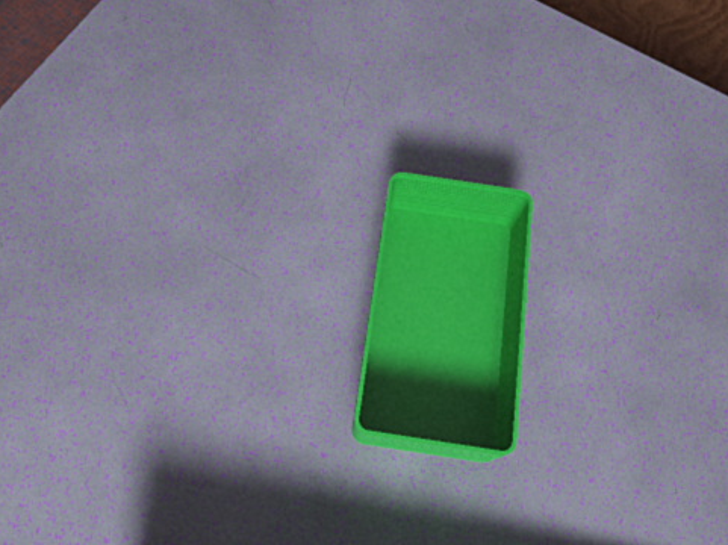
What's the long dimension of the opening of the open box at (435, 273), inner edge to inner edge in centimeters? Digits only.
10.6

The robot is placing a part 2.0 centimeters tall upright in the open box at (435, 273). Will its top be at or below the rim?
yes

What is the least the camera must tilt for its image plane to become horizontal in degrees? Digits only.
20

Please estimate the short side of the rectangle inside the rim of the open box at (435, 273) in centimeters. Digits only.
5.7

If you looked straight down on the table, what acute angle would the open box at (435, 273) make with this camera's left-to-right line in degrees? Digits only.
82

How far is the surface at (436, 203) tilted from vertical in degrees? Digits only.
0

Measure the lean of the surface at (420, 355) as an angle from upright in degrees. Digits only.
90

